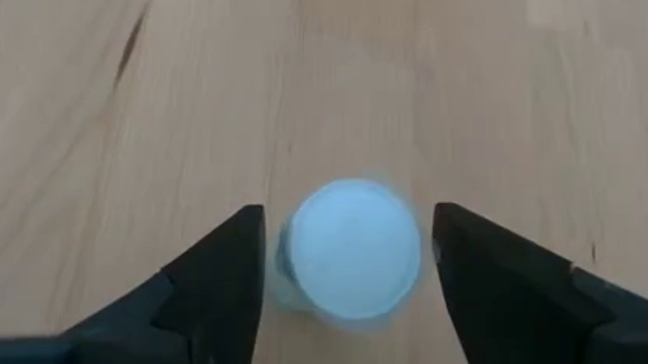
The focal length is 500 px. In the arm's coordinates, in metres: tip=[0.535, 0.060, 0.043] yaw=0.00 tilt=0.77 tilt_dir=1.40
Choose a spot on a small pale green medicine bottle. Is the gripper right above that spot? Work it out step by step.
Small pale green medicine bottle: at (351, 250)
Where the gripper would land: (358, 226)
Offset right in the image ≈ -0.006 m
Offset up in the image ≈ -0.009 m
Image right, in the arm's axes = (cos(yaw), sin(yaw)) = (cos(0.00), sin(0.00)) = (1.000, 0.000)
Image up, in the arm's axes = (-sin(yaw), cos(yaw)) = (0.000, 1.000)
Move = offset right · image right + offset up · image up = -0.006 · (1.000, 0.000) + (-0.009) · (0.000, 1.000) = (-0.006, -0.009) m
Goal = tip + move = (0.535, 0.060) + (-0.006, -0.009) = (0.529, 0.051) m
Distance to move = √((-0.006)² + (-0.009)²) = 0.011 m
Lined up (within 0.02 m)? 0.011 < 0.02, so yes
